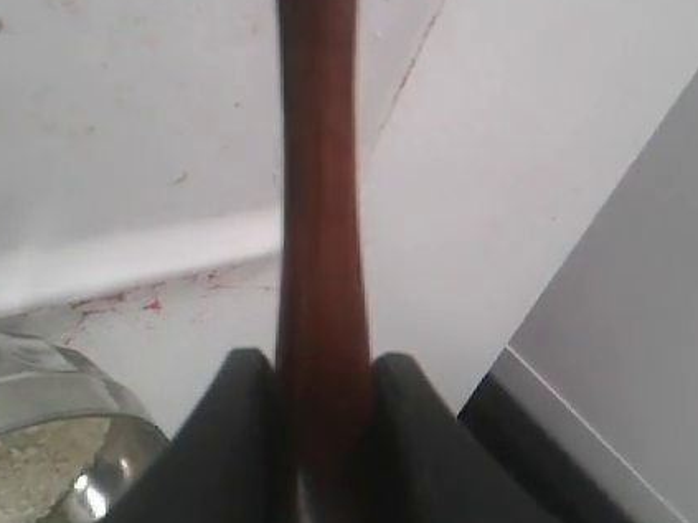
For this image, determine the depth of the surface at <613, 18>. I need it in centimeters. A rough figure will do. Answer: 43 centimeters
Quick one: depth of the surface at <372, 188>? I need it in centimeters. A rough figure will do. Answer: 37 centimeters
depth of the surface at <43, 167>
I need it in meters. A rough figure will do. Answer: 0.24 meters
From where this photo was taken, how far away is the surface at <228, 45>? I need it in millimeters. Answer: 257 millimeters
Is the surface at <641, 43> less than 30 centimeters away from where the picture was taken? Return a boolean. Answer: False
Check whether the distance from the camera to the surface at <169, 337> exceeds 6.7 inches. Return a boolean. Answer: True
